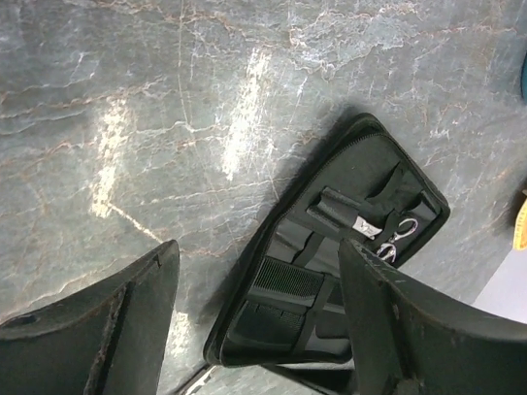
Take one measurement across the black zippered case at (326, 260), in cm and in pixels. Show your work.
Real size ~ 20.7 cm
Opposite edges: (256, 363), (403, 151)
Size in the image = sqrt((403 - 256)**2 + (363 - 151)**2) = 258 px
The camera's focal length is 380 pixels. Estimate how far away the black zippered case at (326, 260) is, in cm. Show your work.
Depth = focal length * real size / size in the image = 380 * 20.7 / 258 = 30.5 cm
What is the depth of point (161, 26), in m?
0.17
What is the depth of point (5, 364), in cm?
5.0
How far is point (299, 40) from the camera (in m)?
0.21
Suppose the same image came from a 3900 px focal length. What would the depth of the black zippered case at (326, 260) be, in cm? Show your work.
Depth = focal length * real size / size in the image = 3900 * 20.7 / 258 = 312.9 cm
